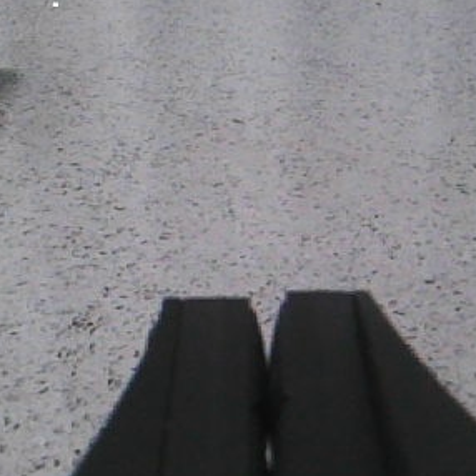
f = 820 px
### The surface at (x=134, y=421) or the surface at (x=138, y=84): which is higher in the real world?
The surface at (x=134, y=421)

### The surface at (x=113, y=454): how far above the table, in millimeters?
Approximately 102 millimetres

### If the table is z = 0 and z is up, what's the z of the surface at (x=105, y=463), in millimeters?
Approximately 102 millimetres

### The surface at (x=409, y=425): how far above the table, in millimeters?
Approximately 102 millimetres

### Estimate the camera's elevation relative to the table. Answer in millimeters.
Approximately 161 millimetres

